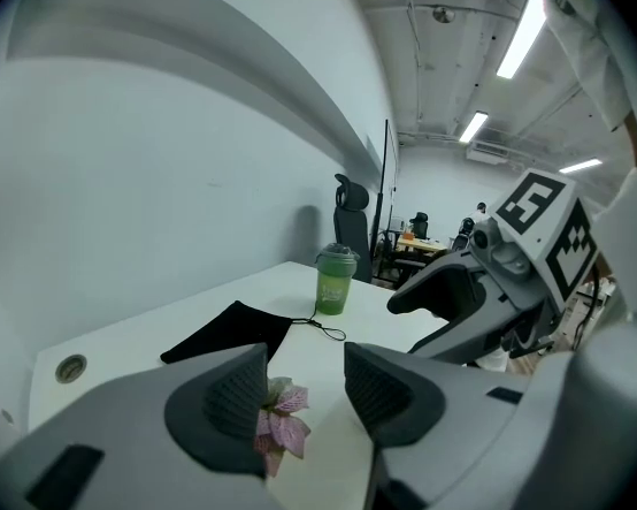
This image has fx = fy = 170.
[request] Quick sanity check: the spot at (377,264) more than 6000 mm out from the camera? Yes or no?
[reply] no
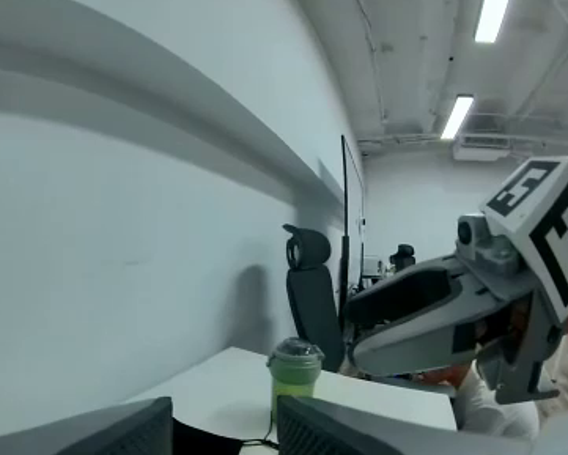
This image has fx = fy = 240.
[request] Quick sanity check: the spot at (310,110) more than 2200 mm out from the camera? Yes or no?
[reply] no
